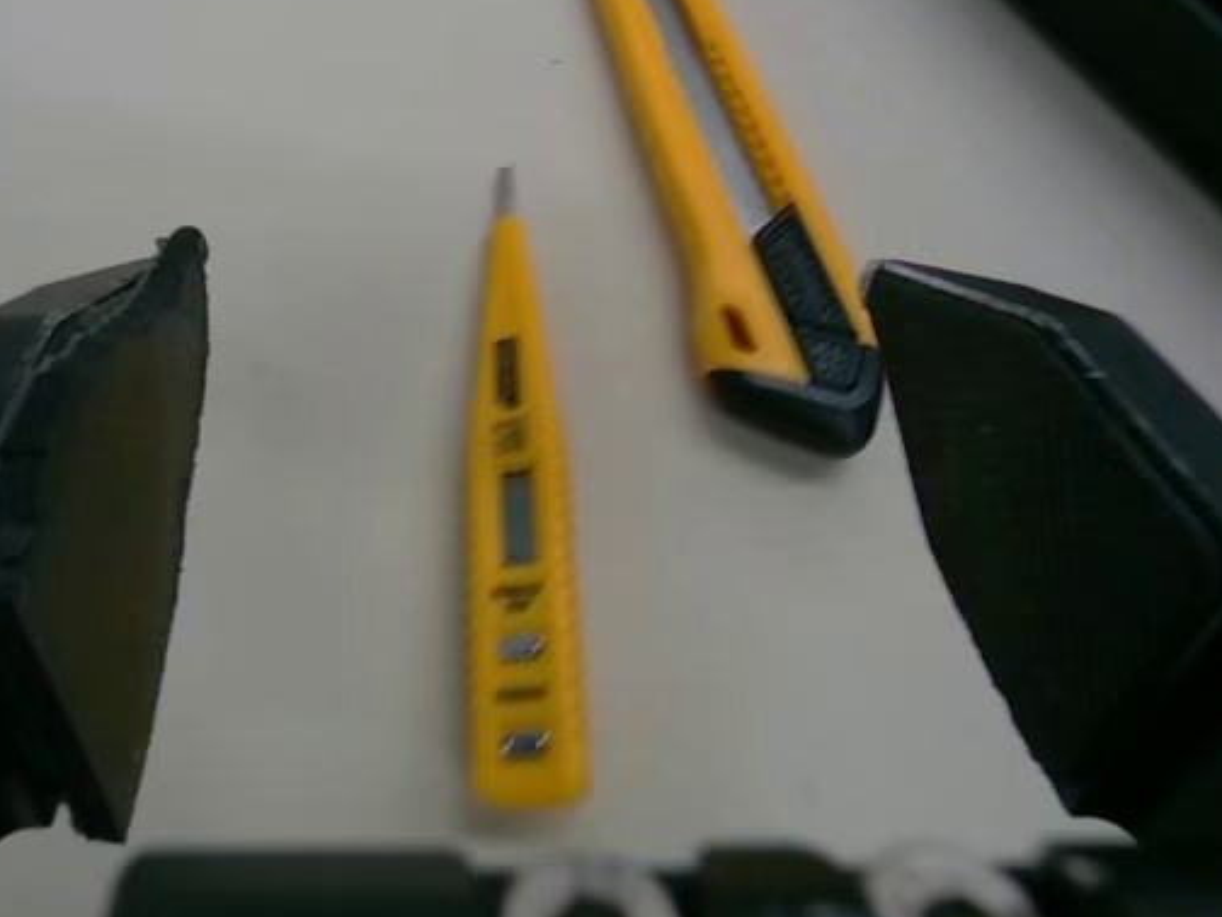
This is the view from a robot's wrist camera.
The width across the tester pen at <517, 534> works out to 1.8 centimeters.
The range from the camera to the knife at <711, 168> is 21.0 centimeters.
The depth of the tester pen at <517, 534> is 16.6 centimeters.
